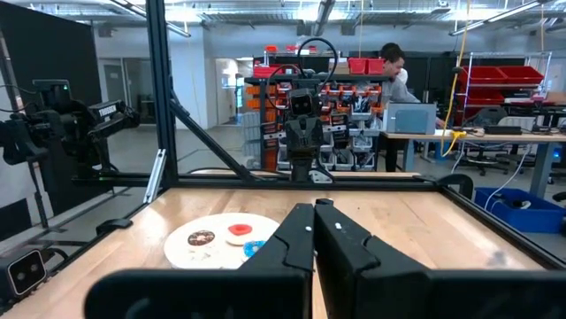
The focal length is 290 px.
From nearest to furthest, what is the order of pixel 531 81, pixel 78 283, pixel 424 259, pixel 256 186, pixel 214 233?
pixel 78 283
pixel 424 259
pixel 214 233
pixel 256 186
pixel 531 81

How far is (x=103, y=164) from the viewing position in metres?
0.792

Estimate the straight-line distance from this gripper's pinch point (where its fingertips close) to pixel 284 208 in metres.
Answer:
0.534

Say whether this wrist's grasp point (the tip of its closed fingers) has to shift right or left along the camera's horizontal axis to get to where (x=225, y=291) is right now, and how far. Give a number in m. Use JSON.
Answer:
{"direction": "left", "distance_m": 0.018}

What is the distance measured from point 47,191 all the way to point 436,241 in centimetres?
282.8

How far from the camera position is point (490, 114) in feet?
8.680

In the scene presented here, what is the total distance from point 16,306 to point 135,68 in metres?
4.998

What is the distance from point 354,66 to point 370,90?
0.751 feet

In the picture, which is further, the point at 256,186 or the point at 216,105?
the point at 216,105

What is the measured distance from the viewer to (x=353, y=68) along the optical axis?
7.268 feet

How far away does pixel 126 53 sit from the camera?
15.138 ft

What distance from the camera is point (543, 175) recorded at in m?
2.356

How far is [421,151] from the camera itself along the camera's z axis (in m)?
3.695

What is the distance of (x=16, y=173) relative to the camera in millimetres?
2071

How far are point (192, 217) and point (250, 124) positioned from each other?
6.959 feet

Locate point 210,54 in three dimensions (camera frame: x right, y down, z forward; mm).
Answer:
(-1269, -1815, 4901)

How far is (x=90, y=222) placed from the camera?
2.367m

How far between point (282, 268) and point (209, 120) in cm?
497.9

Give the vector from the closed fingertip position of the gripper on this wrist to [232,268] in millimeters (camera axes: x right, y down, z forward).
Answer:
(-85, 133, 298)

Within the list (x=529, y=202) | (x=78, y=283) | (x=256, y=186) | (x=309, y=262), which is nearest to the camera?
(x=309, y=262)

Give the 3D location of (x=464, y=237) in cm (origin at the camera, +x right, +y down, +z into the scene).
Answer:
(32.5, 13.7, 51.4)

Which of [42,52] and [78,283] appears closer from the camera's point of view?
[78,283]

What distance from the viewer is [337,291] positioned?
73 mm

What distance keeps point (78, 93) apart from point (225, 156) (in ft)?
8.335

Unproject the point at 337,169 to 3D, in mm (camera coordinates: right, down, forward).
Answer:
(394, 65, 2139)

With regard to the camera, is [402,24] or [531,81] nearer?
[531,81]

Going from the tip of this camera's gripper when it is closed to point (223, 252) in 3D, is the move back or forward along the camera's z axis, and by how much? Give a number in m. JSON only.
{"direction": "forward", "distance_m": 0.343}
